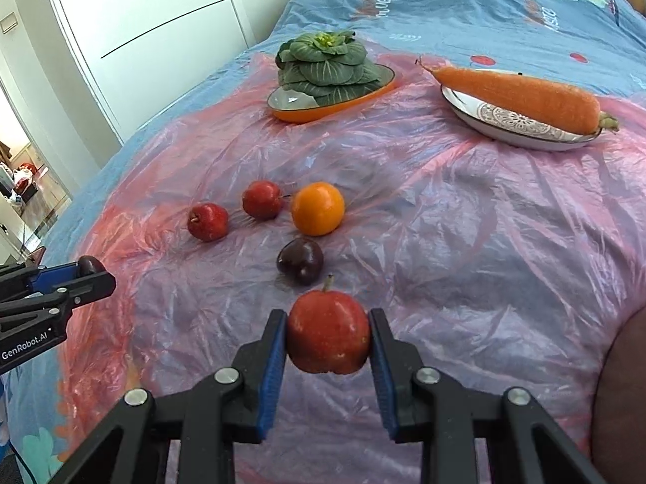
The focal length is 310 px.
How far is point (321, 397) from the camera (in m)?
0.142
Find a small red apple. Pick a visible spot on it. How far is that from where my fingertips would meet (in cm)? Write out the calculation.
Where the fingertips would meet: pixel (329, 322), depth ≈ 12.9 cm
Small red apple: pixel (208, 219), depth ≈ 23.6 cm
Ahead = object depth - fingertip depth = 23.6 - 12.9 = 10.7 cm
Right of the fingertips ≈ -9.6 cm
Down from the fingertips ≈ -5.1 cm
Straight-line distance = √(ahead² + right² + down²) = √(10.7² + (-9.6)² + (-5.1)²) = 15.3 cm
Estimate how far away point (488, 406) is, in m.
0.067
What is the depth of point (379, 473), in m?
0.109
